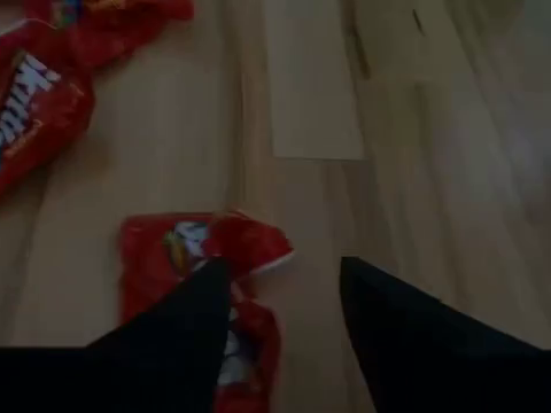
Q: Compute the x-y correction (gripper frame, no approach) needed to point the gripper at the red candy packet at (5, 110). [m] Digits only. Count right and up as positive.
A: -0.105, 0.041
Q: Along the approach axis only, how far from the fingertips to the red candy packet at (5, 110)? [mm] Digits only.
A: 50
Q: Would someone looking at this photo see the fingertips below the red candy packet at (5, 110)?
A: yes
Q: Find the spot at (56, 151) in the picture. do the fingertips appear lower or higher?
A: lower
